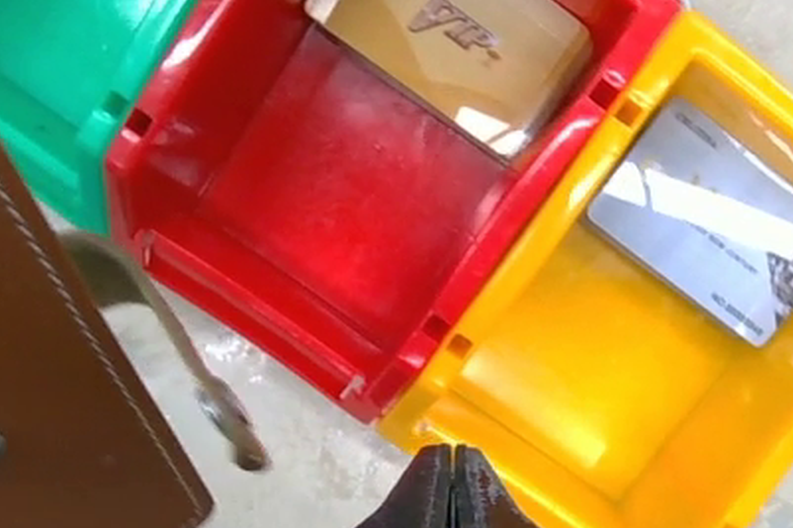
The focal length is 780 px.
Right or left: which way would the yellow bin at (637, 428) need to move to be horizontally centred in the frame?
(A) left
(B) right
Answer: A
To get to the red bin at (287, 190), must the yellow bin at (637, 428) move right or left in the picture?
(A) right
(B) left
Answer: B
When the yellow bin at (637, 428) is moved to the red bin at (287, 190), is the motion up or down in the image?
(A) up
(B) down
Answer: A
